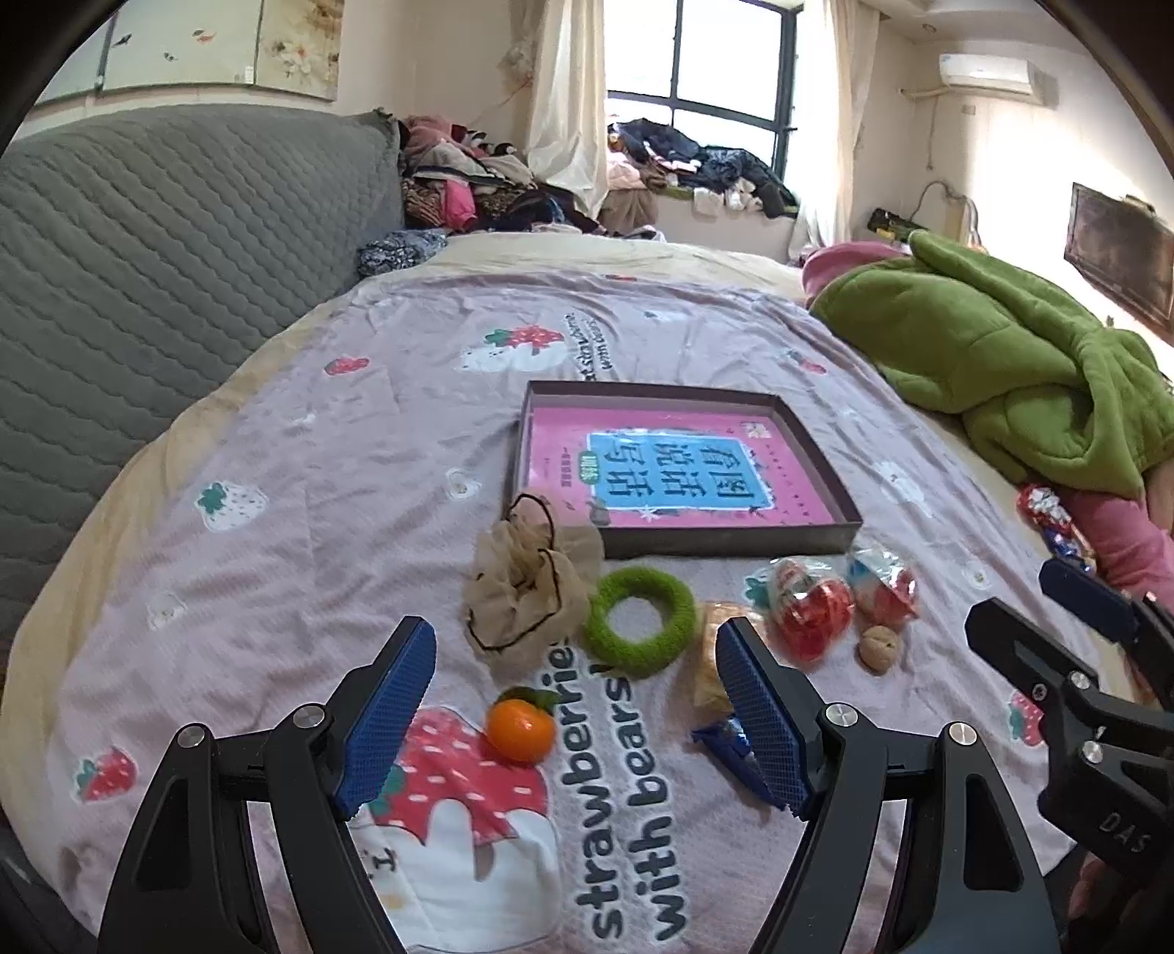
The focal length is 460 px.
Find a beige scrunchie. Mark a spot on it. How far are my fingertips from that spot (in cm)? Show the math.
Where the fingertips would meet: at (579, 622), depth ~ 13.1 cm
Beige scrunchie: at (536, 571), depth ~ 28.8 cm
Forward = object depth - fingertip depth = 28.8 - 13.1 = 15.7 cm
Right of the fingertips ~ -2.8 cm
Down from the fingertips ~ 0.9 cm
Straight-line distance = sqrt(forward**2 + right**2 + down**2) = sqrt(15.7**2 + (-2.8)**2 + 0.9**2) = 16.0 cm
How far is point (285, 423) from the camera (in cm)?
44.4
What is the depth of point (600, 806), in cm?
19.5
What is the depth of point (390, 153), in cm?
117.6
